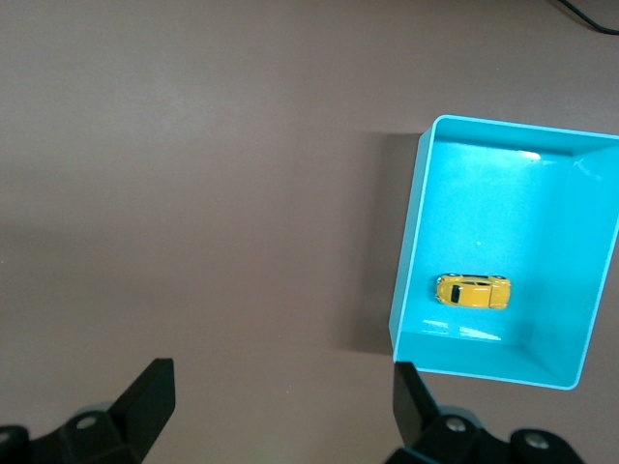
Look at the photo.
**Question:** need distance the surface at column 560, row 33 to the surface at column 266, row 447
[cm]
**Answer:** approx. 76.4cm

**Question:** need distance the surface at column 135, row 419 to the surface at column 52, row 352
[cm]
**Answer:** approx. 63.0cm

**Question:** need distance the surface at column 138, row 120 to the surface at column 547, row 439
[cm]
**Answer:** approx. 59.2cm

